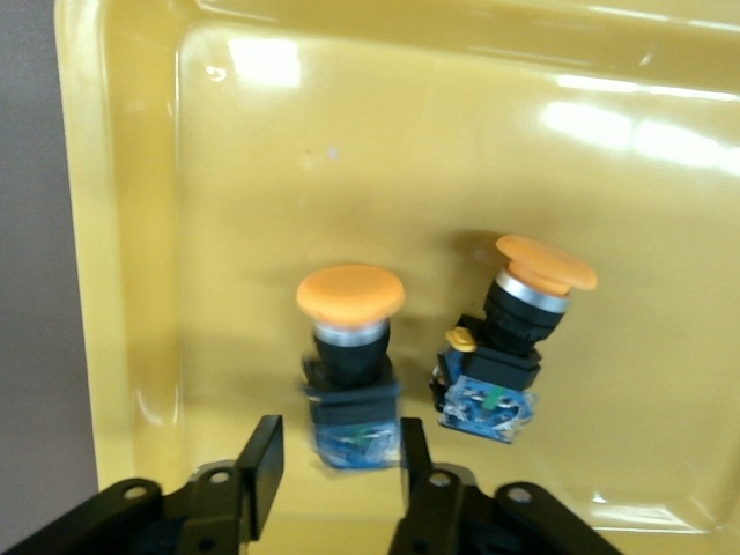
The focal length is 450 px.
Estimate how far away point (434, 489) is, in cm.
11.1
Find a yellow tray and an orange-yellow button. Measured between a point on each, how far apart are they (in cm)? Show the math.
Yellow tray: pixel (258, 143), depth ≈ 17.0 cm
Orange-yellow button: pixel (350, 295), depth ≈ 17.0 cm
Difference in the image plane ≈ 6.8 cm
Depth difference = 17.0 - 17.0 = 0.0 cm
Straight-line distance = sqrt(difference in the image plane^2 + depth difference^2) = sqrt(6.8^2 + 0.0^2) = 6.8 cm
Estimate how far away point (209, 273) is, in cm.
18.5
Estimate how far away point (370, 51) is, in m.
0.162
